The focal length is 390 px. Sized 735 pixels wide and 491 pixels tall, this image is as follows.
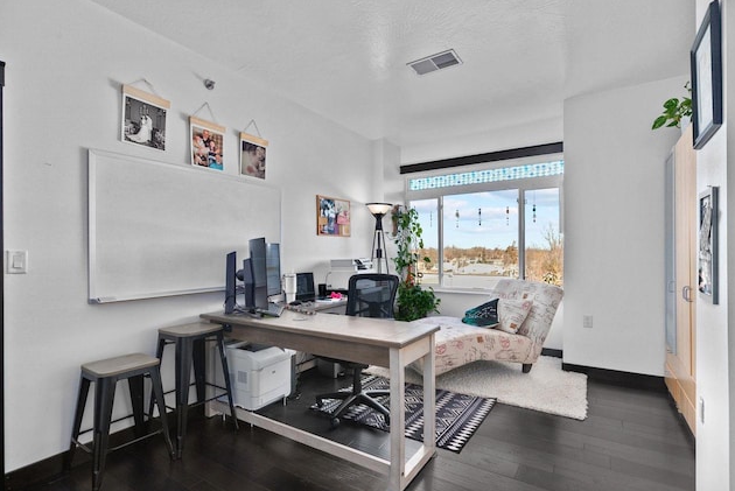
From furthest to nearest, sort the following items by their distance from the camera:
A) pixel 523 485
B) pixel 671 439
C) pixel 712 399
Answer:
1. pixel 671 439
2. pixel 523 485
3. pixel 712 399

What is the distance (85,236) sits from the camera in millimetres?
2275

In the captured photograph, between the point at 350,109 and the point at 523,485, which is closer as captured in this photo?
the point at 523,485

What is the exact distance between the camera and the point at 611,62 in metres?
3.04

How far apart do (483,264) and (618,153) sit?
2.00 m

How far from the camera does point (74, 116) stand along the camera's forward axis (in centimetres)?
223

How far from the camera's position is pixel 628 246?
11.4ft

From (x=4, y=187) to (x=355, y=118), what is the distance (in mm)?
3112

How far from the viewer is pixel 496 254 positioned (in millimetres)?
4897

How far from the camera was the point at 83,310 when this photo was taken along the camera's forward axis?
2.26m

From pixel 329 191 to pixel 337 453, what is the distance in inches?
111

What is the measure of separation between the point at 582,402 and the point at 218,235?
3.12 metres

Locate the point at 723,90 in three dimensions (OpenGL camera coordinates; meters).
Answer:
(1.16, 0.51, -1.26)

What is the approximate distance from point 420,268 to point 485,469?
3445 mm

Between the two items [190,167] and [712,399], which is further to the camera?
[190,167]

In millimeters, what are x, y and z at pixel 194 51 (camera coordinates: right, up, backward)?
(-1286, 1438, -2877)

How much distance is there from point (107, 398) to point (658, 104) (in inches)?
180

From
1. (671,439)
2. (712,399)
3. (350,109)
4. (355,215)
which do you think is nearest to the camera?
(712,399)

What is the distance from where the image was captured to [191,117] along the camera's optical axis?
113 inches

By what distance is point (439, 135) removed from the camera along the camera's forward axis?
4.92 m

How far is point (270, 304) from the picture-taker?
2.98 metres

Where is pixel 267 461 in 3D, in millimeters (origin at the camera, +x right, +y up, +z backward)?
(-576, -1247, -2238)

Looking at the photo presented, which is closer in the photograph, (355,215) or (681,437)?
(681,437)
